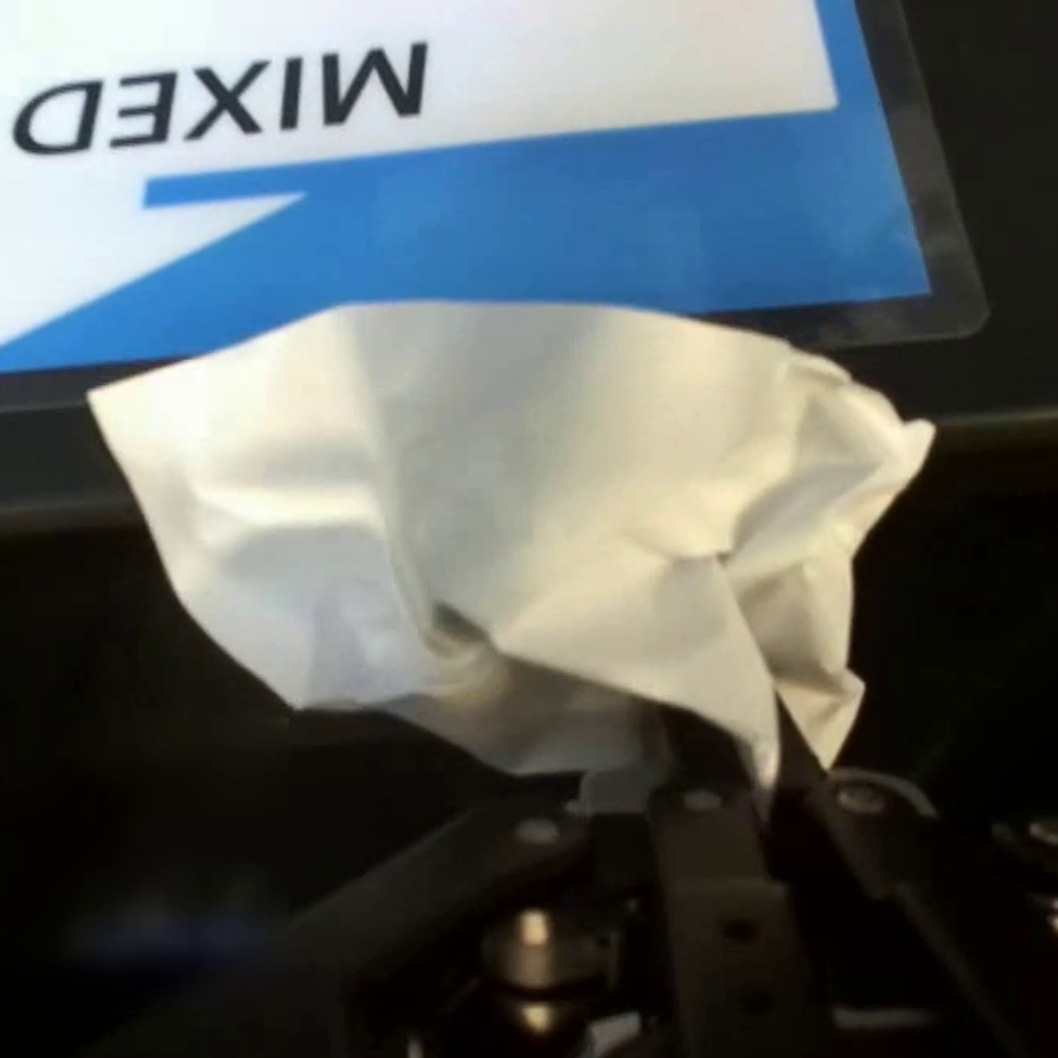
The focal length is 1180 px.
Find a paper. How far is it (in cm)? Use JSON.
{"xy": [512, 511], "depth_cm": 14.8}
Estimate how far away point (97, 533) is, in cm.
16.9
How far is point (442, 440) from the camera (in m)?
0.148
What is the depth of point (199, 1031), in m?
0.090
